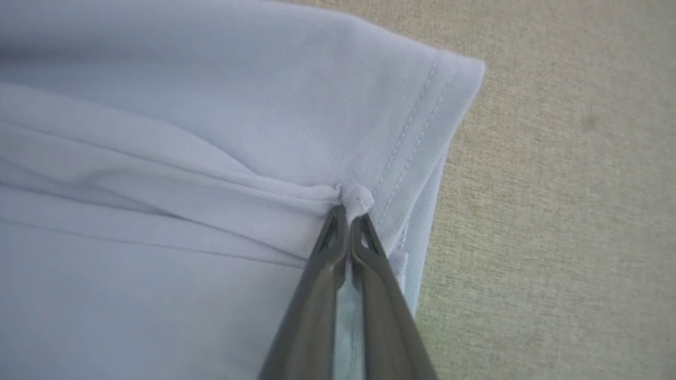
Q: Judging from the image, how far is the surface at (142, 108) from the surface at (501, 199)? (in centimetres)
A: Around 15.4 cm.
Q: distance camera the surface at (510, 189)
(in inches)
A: The surface at (510, 189) sits about 4.5 in away.
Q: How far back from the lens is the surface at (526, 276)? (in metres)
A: About 0.110 m from the camera.
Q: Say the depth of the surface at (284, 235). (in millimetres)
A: 97 mm from the camera.
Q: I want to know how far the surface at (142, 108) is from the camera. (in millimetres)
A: The surface at (142, 108) sits about 101 mm away.
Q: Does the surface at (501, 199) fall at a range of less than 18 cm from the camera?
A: yes
